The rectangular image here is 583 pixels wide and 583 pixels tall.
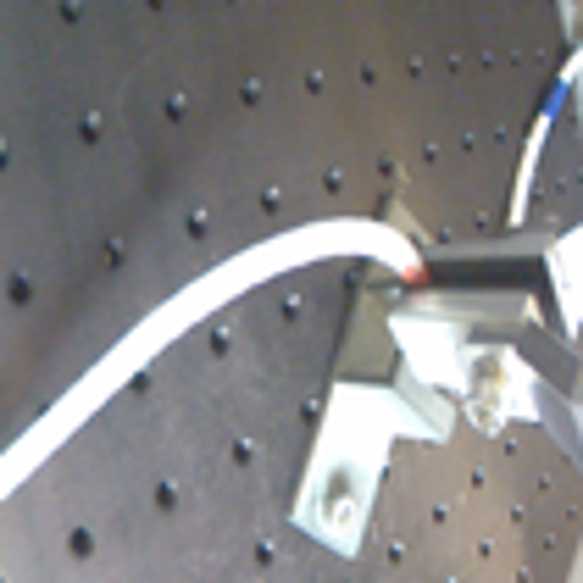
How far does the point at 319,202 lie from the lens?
18.1cm

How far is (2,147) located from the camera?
127 mm

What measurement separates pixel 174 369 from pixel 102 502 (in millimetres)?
32

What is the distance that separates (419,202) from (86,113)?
0.120m

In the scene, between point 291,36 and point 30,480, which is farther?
point 291,36

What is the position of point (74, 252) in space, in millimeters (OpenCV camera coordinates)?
(-53, -7, 137)

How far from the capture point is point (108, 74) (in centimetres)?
14.3

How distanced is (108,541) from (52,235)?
0.059 m

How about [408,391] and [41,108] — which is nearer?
[41,108]

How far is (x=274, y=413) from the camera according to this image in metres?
0.168

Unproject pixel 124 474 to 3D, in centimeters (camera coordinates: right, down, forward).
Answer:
(-4.2, 3.5, 14.1)

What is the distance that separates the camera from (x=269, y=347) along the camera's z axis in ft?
0.551

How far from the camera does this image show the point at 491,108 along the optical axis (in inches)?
9.35

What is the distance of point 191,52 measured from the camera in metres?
0.157

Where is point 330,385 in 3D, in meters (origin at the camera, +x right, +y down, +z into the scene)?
(0.012, 0.022, 0.178)

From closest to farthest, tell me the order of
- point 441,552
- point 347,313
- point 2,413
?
point 2,413, point 347,313, point 441,552

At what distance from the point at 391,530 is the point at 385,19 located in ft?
0.448

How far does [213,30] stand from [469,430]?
146 millimetres

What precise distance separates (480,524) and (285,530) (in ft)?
0.319

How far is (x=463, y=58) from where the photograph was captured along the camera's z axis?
0.748 ft

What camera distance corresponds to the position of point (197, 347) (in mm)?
155

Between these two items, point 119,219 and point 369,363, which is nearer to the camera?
point 119,219

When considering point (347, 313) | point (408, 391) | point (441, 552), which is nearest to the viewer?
point (408, 391)
